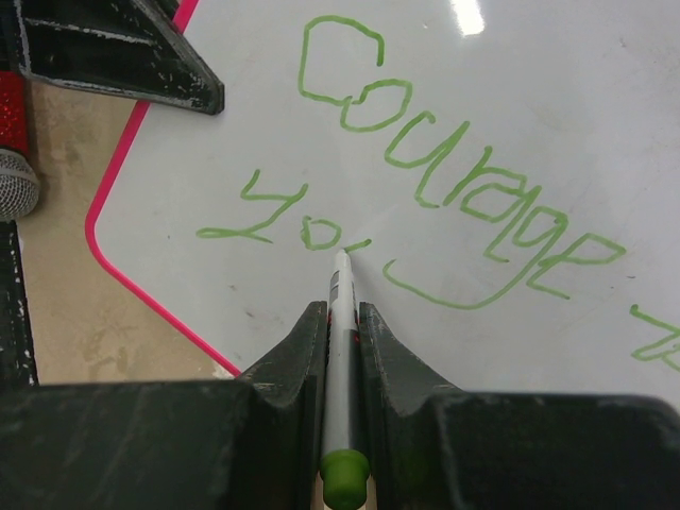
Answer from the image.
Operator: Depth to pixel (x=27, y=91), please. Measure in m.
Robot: 0.358 m.
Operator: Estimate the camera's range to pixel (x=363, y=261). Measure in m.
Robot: 0.204 m.
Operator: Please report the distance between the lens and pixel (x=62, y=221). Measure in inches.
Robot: 13.2 in.
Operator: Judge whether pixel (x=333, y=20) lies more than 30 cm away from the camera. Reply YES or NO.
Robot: NO.
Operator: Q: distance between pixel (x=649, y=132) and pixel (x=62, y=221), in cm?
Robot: 38.9 cm.
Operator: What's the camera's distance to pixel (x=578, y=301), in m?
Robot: 0.186 m.
